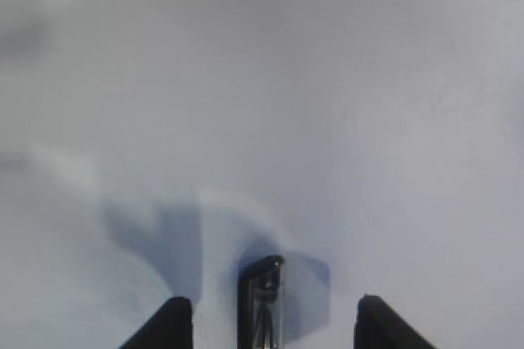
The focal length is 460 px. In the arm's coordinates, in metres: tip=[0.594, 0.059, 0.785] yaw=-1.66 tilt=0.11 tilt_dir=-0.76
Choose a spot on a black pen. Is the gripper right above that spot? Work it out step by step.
Black pen: at (262, 279)
Where the gripper would land: (272, 322)
Error right in the picture ≈ -0.003 m
Error up in the picture ≈ 0.013 m
Picture right, in the arm's axes = (cos(yaw), sin(yaw)) = (cos(-1.66), sin(-1.66)) = (-0.089, -0.996)
Picture up, in the arm's axes = (-sin(yaw), cos(yaw)) = (0.996, -0.089)
Move = error right × picture right + error up × picture up = -0.003 × (-0.089, -0.996) + 0.013 × (0.996, -0.089) = (0.013, 0.002) m
Target = tip + move = (0.594, 0.059) + (0.013, 0.002) = (0.607, 0.061) m
Distance to move = √(0.013² + 0.002²) = 0.013 m
Lined up (within 0.02 m)? 0.013 < 0.02, so yes
